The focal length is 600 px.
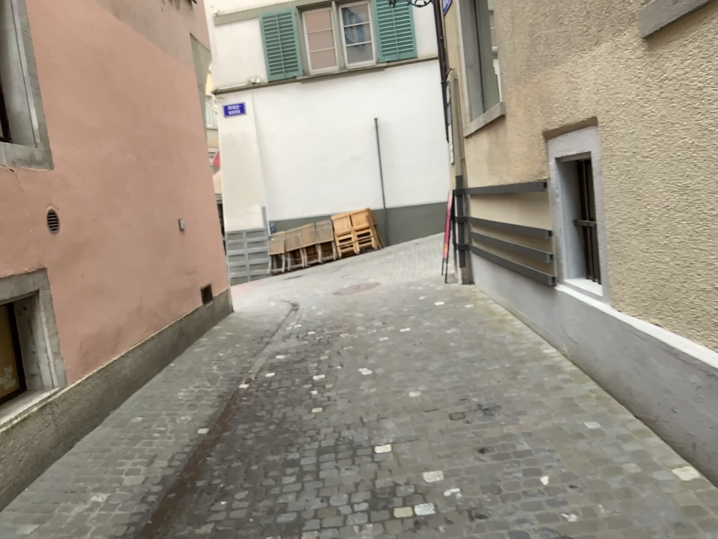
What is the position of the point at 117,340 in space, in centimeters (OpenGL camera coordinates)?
(-191, -57, -489)

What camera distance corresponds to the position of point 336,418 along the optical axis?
13.1ft

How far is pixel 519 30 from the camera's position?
4660 mm

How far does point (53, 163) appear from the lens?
4.16 m

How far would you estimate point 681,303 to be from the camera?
105 inches

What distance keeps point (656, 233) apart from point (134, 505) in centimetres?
297

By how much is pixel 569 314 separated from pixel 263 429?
87.2 inches

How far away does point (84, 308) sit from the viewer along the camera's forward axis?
4441mm

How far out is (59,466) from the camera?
366 centimetres

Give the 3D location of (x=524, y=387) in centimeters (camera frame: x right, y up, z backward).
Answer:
(113, -78, -397)

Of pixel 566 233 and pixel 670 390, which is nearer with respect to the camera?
pixel 670 390

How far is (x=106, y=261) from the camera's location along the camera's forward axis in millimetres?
4898

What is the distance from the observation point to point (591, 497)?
261cm

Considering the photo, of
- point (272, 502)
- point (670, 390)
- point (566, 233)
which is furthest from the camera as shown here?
point (566, 233)

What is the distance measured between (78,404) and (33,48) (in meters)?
2.43

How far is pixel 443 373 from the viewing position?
4543 millimetres

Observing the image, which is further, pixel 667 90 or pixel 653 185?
pixel 653 185

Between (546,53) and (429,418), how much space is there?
8.39ft

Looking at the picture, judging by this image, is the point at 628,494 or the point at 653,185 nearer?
the point at 628,494

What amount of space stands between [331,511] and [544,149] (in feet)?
9.90

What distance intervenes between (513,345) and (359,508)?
8.36 ft

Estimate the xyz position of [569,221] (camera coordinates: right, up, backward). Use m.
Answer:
(1.55, 0.34, -4.30)

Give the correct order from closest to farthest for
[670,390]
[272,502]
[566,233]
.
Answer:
[670,390] → [272,502] → [566,233]
